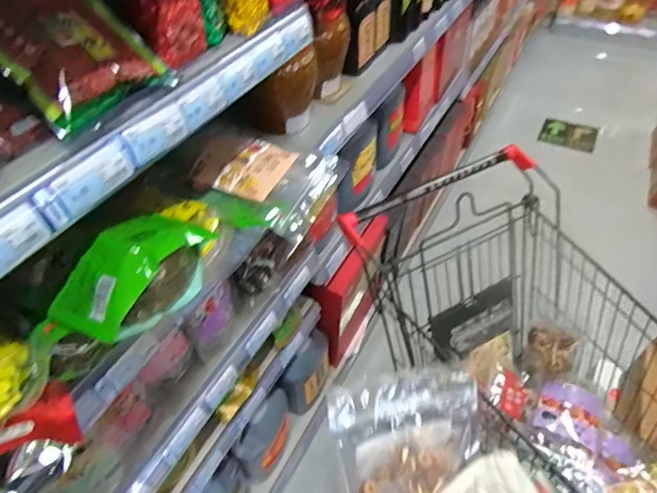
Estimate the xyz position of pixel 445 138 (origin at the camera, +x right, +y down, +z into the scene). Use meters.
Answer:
(0.480, -0.448, 1.869)

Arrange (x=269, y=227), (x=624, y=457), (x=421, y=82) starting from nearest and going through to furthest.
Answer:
(x=269, y=227)
(x=624, y=457)
(x=421, y=82)

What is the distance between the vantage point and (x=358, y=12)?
0.960 m

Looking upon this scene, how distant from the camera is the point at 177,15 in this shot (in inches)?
17.91

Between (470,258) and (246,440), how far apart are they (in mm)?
707

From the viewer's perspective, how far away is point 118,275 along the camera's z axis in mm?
382

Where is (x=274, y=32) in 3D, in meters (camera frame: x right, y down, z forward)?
(-0.073, -0.289, 0.591)

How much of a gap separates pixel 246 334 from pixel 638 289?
2.233m

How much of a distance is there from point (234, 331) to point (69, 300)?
1.473 ft

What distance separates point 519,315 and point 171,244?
3.224ft

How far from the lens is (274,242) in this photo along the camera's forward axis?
873 millimetres

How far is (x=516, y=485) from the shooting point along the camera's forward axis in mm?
398

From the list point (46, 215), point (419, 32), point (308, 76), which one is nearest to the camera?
point (46, 215)

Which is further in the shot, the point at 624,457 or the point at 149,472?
the point at 624,457

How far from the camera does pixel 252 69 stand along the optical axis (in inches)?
21.92

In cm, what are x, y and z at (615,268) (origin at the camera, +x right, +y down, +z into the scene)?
(150.0, 11.4, 242.1)

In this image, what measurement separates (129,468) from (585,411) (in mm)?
883

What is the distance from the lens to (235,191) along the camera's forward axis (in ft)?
2.031

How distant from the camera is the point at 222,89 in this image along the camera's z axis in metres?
0.518

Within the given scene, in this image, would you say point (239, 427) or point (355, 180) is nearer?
point (239, 427)

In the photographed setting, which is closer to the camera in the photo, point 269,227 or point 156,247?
point 156,247

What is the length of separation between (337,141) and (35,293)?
0.600 m

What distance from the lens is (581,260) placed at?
98.1 centimetres
